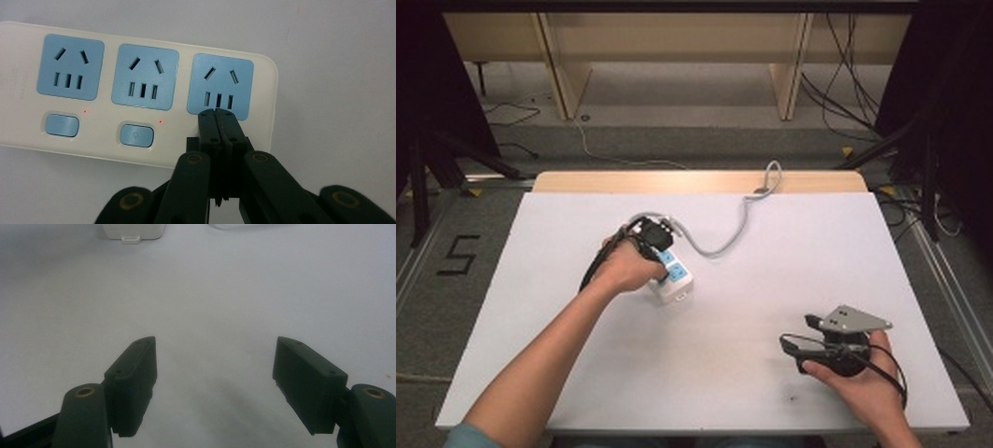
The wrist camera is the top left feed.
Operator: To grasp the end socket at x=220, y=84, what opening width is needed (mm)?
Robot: 34mm
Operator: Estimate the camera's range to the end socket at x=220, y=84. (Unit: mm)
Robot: 112mm
